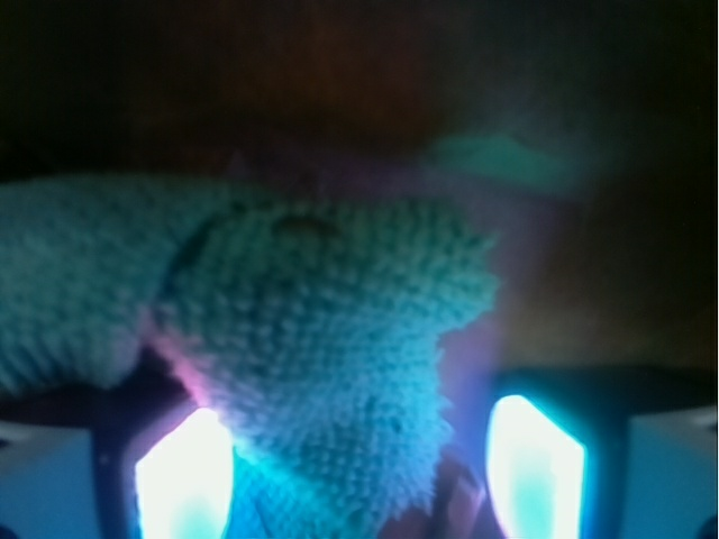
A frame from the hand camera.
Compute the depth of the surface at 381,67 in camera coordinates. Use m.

The surface at 381,67 sits about 0.053 m away.

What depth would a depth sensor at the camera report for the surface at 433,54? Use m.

Approximately 0.052 m.

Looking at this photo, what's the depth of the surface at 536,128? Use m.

It's 0.056 m away.

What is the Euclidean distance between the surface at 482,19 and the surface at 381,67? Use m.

Close to 0.015 m.

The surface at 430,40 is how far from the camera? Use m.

I'd estimate 0.051 m.

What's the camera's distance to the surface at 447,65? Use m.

Roughly 0.052 m from the viewpoint.

